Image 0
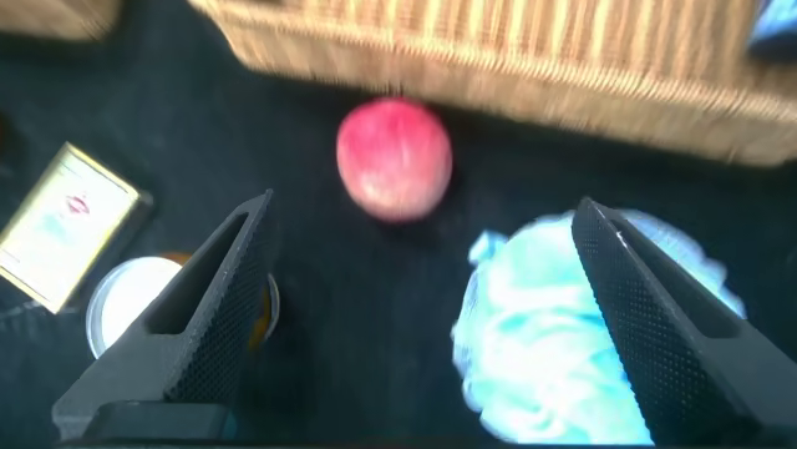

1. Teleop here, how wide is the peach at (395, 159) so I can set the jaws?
approx. 66 millimetres
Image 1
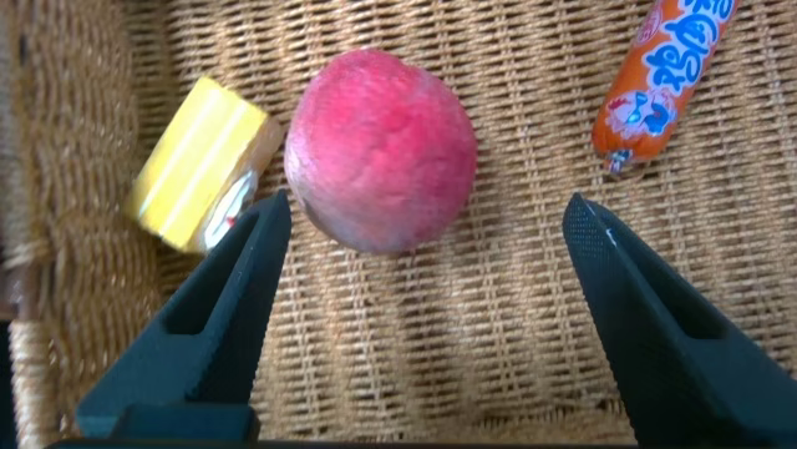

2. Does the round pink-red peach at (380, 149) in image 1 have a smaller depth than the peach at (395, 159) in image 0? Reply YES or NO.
YES
